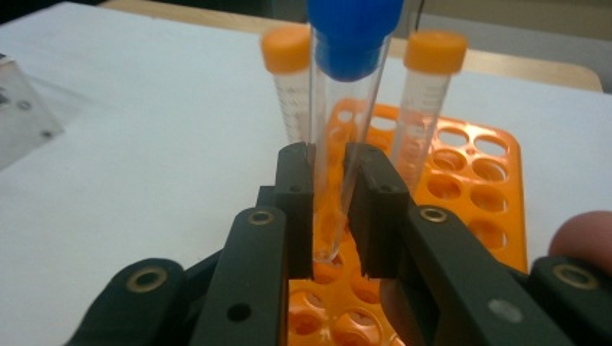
(1) Find the depth of the spot at pixel (70,306).
Solution: Approx. 181 mm
(2) Find the depth of the orange plastic tube rack located at (462,179).
Solution: Approx. 172 mm
(3) Find the depth of the blue cap located at (350,48).
Solution: Approx. 45 mm
(4) Find the depth of the spot at pixel (537,201).
Solution: Approx. 221 mm
(5) Find the depth of the spot at pixel (328,214).
Solution: Approx. 90 mm
